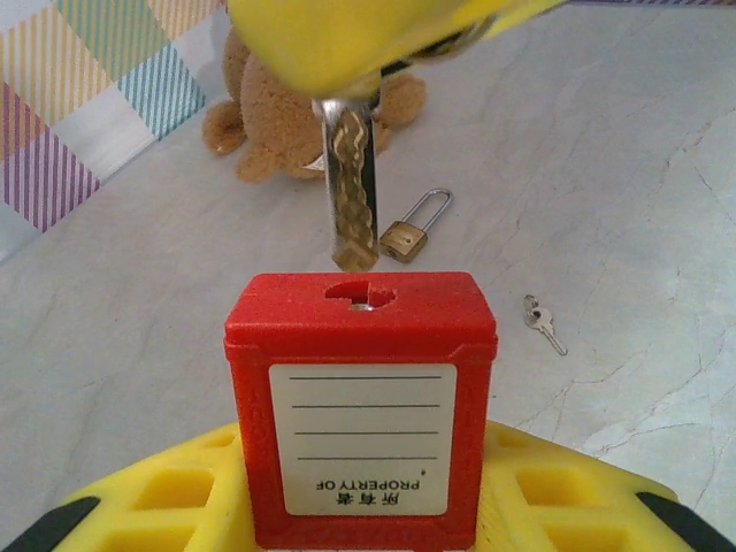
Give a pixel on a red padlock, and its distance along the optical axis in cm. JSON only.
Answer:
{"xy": [361, 391], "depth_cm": 6.4}

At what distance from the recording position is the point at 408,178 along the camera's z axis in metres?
0.388

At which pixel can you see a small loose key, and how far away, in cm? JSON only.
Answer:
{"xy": [544, 326], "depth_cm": 27.1}

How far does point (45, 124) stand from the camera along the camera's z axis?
48.6 cm

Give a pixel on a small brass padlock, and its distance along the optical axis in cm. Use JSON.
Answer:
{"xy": [408, 236], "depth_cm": 33.0}

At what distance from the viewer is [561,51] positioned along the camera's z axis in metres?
0.439

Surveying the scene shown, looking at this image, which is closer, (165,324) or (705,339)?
(705,339)

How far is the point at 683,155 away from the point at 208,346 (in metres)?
0.372

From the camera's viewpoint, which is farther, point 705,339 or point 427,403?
point 705,339

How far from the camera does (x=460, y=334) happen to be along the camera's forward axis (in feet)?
0.201

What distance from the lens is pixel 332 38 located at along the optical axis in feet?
0.159

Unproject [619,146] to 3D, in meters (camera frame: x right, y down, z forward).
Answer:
(0.196, -0.100, 0.341)

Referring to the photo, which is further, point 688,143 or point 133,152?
point 133,152

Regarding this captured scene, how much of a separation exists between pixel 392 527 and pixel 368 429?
0.020m

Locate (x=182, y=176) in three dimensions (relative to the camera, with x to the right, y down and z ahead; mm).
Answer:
(-199, -112, 500)

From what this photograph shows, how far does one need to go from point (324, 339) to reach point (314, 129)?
0.331 meters

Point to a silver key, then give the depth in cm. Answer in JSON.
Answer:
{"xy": [352, 196], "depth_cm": 6.4}

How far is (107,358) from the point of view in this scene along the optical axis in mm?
361

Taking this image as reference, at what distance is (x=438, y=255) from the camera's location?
327mm

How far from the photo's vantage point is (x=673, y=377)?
233 millimetres

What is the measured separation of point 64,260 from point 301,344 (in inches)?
19.78
